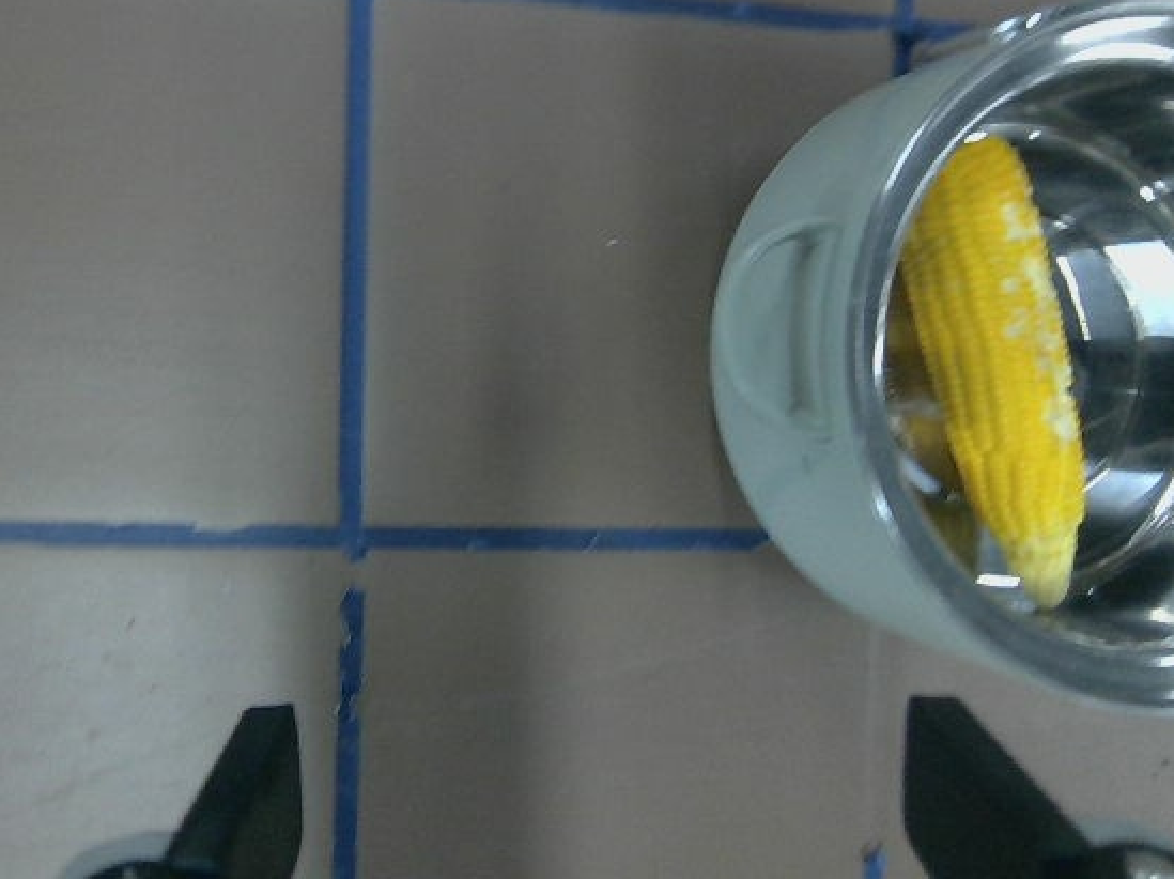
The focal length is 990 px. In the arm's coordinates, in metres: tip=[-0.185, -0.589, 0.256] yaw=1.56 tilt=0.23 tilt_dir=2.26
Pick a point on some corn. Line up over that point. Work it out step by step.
Corn: at (974, 259)
Spot straight below the gripper: (442, 530)
Offset right in the picture ≈ 0.185 m
Offset up in the picture ≈ 0.100 m
Picture right, in the arm's axes = (cos(yaw), sin(yaw)) = (cos(1.56), sin(1.56)) = (0.011, 1.000)
Picture up, in the arm's axes = (-sin(yaw), cos(yaw)) = (-1.000, 0.011)
Move = offset right × picture right + offset up × picture up = 0.185 × (0.011, 1.000) + 0.100 × (-1.000, 0.011) = (-0.098, 0.186) m
New position = tip + move = (-0.185, -0.589) + (-0.098, 0.186) = (-0.283, -0.403) m
Distance to move = √((-0.098)² + 0.186²) = 0.210 m
Lined up to begin with (within 0.02 m)? 0.210 ≥ 0.02, so no
